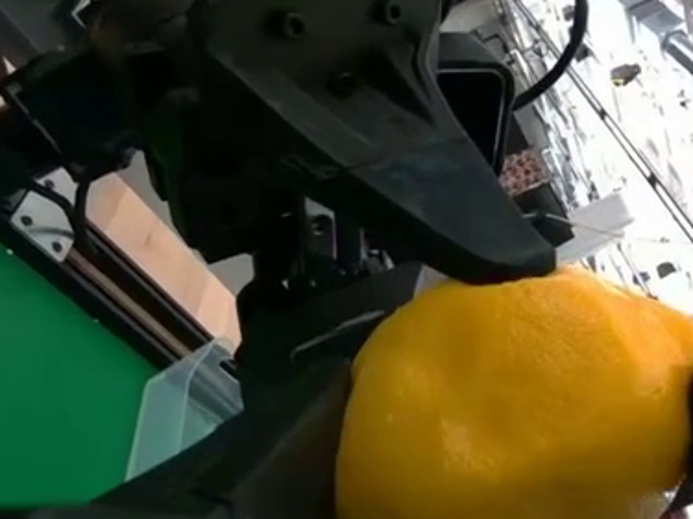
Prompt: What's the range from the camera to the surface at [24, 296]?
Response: 516 millimetres

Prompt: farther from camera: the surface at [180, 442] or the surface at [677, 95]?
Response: the surface at [677, 95]

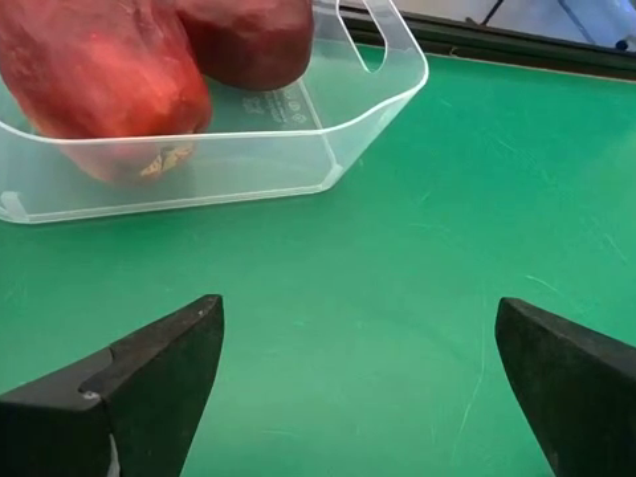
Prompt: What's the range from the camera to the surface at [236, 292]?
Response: 197 millimetres

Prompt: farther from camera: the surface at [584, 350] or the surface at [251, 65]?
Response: the surface at [251, 65]

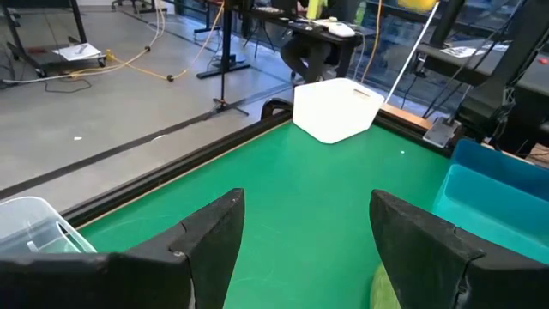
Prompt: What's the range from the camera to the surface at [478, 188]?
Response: 528 millimetres

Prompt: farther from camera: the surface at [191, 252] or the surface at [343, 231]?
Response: the surface at [343, 231]

